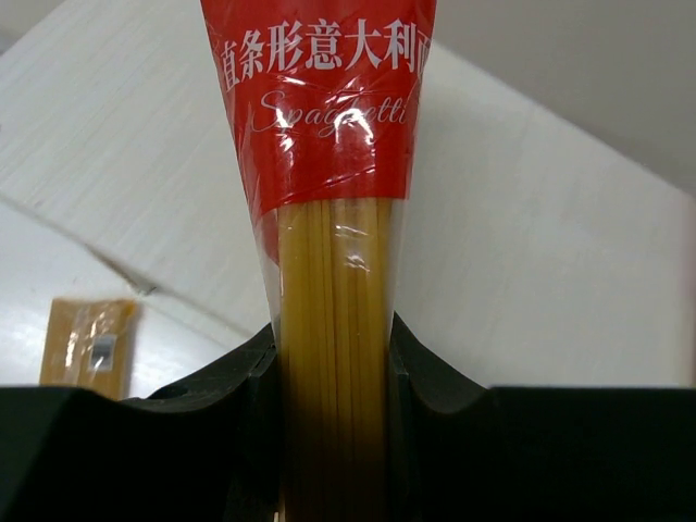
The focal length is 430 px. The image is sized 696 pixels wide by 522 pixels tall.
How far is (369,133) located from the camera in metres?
0.101

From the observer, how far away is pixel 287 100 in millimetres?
100

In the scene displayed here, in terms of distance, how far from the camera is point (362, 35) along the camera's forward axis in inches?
3.93

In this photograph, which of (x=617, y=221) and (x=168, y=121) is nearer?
(x=168, y=121)

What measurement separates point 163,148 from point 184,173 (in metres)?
0.016

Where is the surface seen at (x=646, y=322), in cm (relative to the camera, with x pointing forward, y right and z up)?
(23.0, 15.7, -3.5)

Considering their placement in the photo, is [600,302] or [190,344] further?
[190,344]

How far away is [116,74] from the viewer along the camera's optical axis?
0.664 feet

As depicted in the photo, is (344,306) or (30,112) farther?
(30,112)

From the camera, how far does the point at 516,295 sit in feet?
0.709

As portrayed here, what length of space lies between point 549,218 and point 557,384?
89 millimetres

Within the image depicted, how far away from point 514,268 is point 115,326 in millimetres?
433

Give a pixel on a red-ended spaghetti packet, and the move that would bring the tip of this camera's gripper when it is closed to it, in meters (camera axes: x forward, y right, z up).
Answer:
[327, 163], offset (-0.049, -0.001, 0.041)

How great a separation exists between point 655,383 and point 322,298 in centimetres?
21.1

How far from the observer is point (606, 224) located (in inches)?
9.57

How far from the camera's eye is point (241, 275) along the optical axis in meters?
0.188

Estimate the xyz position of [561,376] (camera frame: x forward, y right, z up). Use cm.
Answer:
(20.9, 10.1, -5.9)

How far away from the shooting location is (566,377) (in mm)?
209
